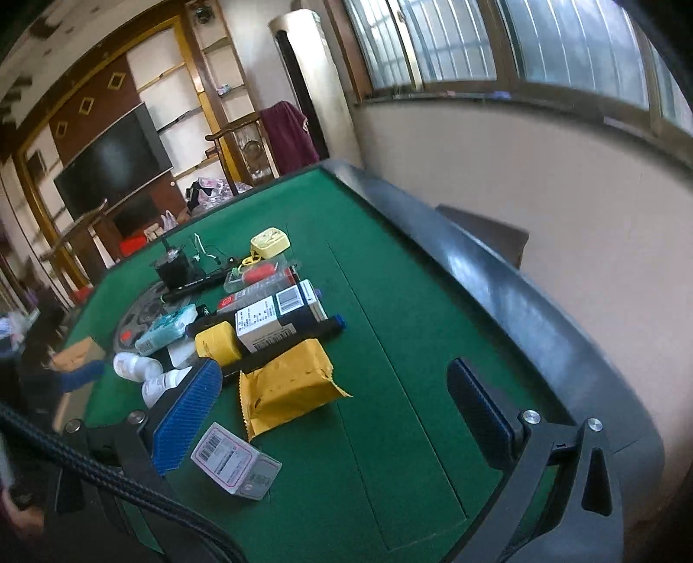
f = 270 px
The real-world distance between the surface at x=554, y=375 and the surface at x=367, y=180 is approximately 0.448 m.
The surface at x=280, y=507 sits 0.126 m from the camera.
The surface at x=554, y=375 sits 0.129 m from the camera.
